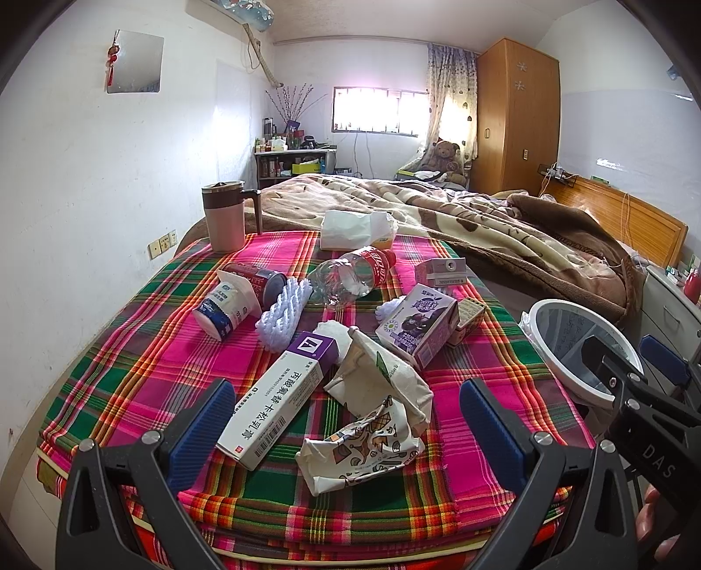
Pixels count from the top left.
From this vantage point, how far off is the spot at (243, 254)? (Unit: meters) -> 0.467 meters
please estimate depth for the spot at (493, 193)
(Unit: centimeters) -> 186.2 centimeters
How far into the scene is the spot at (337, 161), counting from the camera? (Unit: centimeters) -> 248.9 centimeters
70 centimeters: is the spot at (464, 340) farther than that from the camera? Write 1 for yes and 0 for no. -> 0
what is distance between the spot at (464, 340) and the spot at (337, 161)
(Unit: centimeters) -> 266.7 centimeters
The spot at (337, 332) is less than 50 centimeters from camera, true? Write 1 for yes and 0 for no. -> 1
